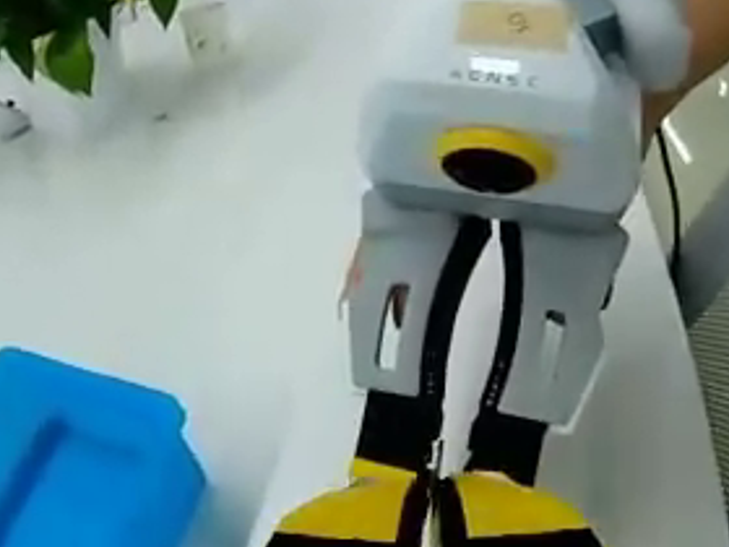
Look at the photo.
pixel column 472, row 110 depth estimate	11.0 cm
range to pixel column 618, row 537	19.3 cm
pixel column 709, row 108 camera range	233.9 cm
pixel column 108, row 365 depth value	29.9 cm
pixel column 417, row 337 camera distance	16.9 cm
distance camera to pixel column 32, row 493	22.8 cm
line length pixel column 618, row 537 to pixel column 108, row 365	28.1 cm
